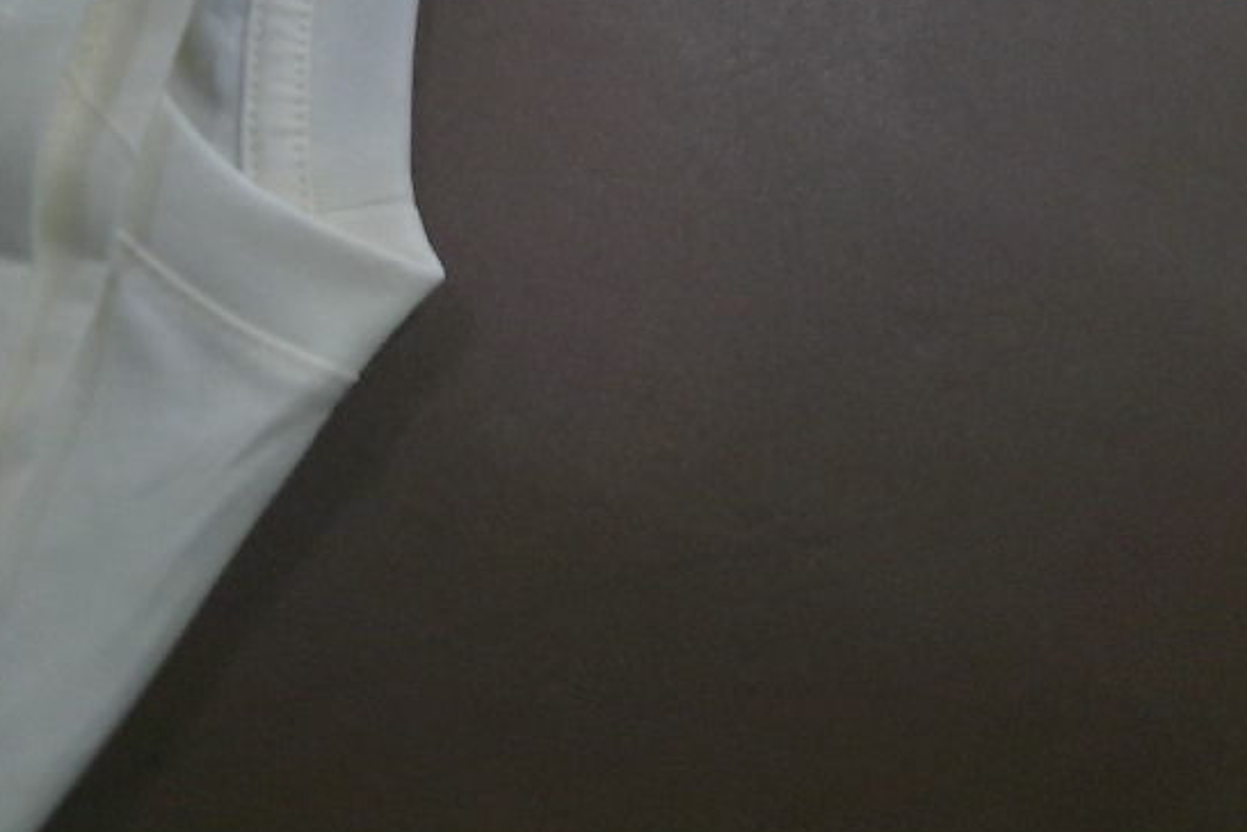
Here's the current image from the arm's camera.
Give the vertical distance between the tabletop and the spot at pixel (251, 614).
approximately 0.000 metres
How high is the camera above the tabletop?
approximately 0.181 metres
